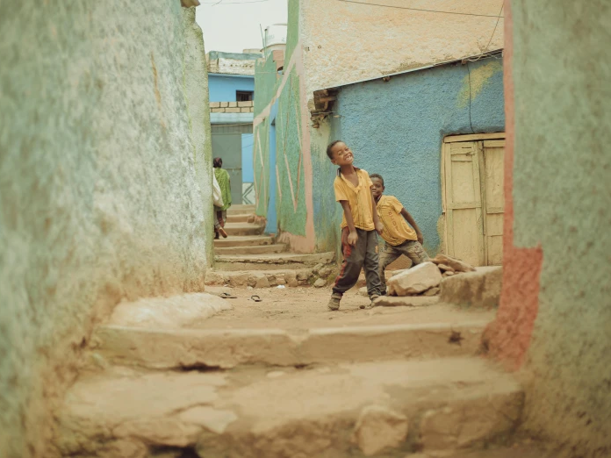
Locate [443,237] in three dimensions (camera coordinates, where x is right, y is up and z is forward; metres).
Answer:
(1.90, -0.11, 8.03)

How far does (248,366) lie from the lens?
2411 millimetres

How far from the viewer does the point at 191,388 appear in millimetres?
2201

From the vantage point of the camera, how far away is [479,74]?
7966 mm

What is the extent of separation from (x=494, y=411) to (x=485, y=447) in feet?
0.43

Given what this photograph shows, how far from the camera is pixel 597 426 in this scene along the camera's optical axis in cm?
195

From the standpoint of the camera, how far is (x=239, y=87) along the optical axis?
22.4 m

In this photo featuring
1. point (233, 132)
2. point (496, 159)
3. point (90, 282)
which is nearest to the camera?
point (90, 282)

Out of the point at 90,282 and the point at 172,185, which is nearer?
the point at 90,282

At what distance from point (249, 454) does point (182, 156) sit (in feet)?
7.33

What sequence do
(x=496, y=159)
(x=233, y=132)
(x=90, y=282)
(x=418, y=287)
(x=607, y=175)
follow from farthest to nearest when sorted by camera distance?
(x=233, y=132) > (x=496, y=159) > (x=418, y=287) > (x=90, y=282) > (x=607, y=175)

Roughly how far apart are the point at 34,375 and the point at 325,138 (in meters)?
7.50

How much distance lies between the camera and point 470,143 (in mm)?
8083

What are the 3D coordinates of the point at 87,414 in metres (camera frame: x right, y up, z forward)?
(-0.74, -0.63, 1.97)

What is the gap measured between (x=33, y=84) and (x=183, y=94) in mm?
2051

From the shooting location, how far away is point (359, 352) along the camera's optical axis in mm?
2492

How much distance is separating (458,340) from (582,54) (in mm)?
1246

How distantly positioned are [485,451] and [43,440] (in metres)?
1.50

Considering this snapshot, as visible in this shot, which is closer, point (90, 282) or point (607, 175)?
point (607, 175)

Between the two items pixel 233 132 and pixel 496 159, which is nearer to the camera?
pixel 496 159

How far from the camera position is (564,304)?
204cm

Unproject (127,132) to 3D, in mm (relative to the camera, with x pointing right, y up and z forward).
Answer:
(-854, 466, 2796)

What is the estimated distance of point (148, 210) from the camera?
3.02 metres
